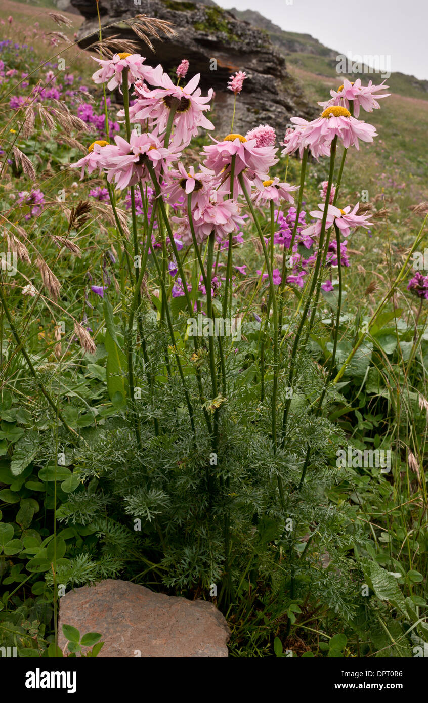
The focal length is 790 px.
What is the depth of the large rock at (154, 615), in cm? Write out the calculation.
Edge pixels: (57, 622), (226, 622)
True size ≈ 13.1 cm
Apparent size = 226 − 57 = 169 px
Depth = focal length × true size / apparent size = 790 × 13.1 / 169 = 61.2 cm
